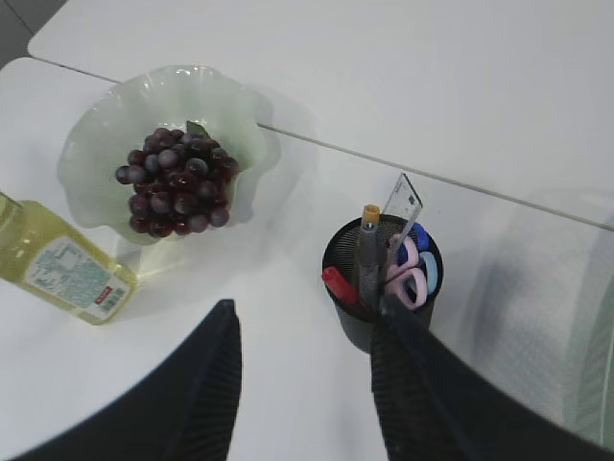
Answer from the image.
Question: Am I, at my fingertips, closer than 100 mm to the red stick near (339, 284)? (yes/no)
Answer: No.

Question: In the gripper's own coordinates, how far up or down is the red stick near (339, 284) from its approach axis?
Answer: Down by 96 mm.

